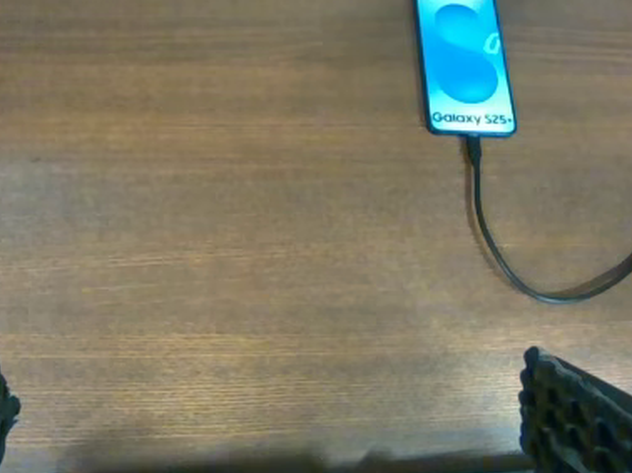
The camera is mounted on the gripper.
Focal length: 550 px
**How far does the arm still need to advance before the fingertips are even with the phone, in millimeters? Leave out the unit.**
416

**How far does the phone sit to either side of the jaws, in millimeters? Leave out the unit. Use signs: + is left.**
-167

